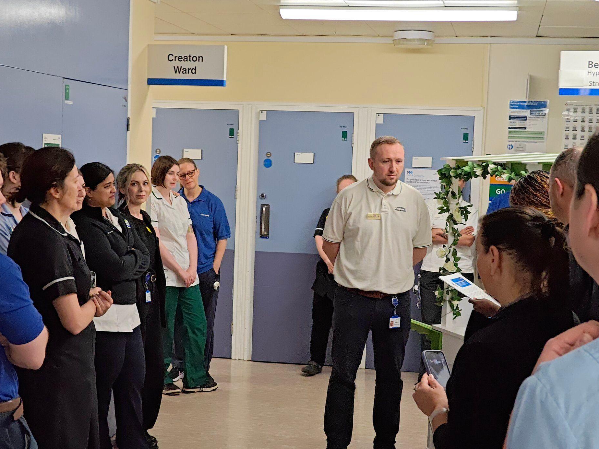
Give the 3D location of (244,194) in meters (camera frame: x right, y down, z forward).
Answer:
(-0.53, -0.29, 6.63)

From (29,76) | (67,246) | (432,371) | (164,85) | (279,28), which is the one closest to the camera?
(432,371)

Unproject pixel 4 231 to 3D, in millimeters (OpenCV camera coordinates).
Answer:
(-1253, 30, 2957)

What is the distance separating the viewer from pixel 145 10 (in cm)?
495

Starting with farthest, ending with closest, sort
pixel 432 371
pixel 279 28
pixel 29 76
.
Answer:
pixel 279 28, pixel 29 76, pixel 432 371

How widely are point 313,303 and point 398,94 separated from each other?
6.88 ft

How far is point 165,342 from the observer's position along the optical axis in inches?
207

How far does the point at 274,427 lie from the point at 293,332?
194cm

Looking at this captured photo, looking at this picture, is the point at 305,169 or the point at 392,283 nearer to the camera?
the point at 392,283

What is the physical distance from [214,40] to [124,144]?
2323 mm

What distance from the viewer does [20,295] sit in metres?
1.93

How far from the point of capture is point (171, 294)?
506cm

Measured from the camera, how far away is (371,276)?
3.88 metres

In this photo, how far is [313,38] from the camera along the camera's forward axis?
6481mm

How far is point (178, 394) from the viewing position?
540cm

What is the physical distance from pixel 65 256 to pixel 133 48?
2564 millimetres

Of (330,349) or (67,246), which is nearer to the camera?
(67,246)

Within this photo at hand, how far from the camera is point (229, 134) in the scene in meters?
6.64

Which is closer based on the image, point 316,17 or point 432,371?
point 432,371

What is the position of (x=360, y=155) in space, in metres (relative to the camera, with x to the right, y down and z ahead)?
(0.58, -0.65, 6.50)

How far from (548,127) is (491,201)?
8.29ft

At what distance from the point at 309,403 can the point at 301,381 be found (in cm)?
68

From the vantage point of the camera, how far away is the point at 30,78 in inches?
146
